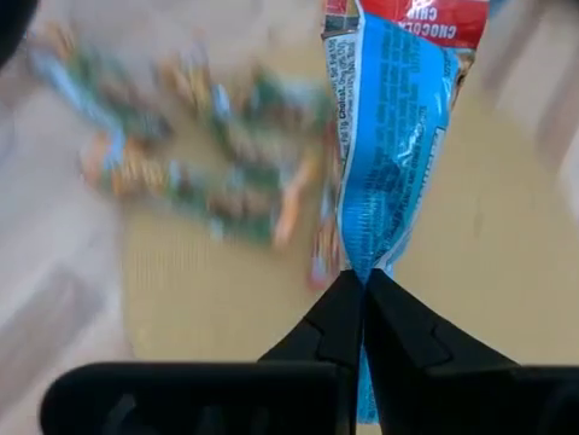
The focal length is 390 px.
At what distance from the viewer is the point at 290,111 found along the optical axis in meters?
0.299

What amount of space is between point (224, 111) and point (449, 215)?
0.195 meters

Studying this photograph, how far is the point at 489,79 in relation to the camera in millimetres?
369

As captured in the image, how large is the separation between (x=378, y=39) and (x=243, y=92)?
0.229 m

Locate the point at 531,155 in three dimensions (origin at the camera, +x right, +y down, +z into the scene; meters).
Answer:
(0.228, -0.059, 0.346)

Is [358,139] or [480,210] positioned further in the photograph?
[480,210]

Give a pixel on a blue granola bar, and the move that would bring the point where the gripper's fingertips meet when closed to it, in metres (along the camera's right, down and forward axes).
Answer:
[389,134], offset (0.004, -0.041, -0.013)

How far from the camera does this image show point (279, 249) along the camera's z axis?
0.274 metres

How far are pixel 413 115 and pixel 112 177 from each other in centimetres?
19.4

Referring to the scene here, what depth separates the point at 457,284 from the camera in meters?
0.291

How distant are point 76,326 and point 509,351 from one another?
0.297 meters

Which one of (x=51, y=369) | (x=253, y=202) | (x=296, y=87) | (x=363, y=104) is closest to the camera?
(x=363, y=104)

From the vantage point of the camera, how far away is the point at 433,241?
29.9 cm

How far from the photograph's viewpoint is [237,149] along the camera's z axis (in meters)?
0.291

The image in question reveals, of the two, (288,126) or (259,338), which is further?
(288,126)

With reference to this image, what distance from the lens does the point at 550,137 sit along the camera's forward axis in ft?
1.185

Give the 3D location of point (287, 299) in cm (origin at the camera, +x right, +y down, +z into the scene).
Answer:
(-0.1, 5.5, 26.4)

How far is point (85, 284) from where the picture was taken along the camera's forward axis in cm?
24.8
